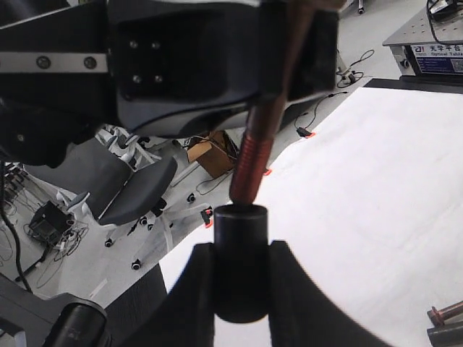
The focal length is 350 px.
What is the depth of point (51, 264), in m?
3.384
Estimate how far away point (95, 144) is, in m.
2.411
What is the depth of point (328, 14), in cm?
9.7
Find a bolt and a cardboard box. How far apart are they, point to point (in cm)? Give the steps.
Bolt: pixel (438, 317), depth ≈ 34.0 cm
Cardboard box: pixel (211, 152), depth ≈ 254.4 cm
Offset in the image plane ≈ 41.0 cm
Depth offset = 254.4 − 34.0 = 220.4 cm
Straight-line distance = √(offset in the image plane² + depth offset²) = √(41.0² + 220.4²) = 224.2 cm
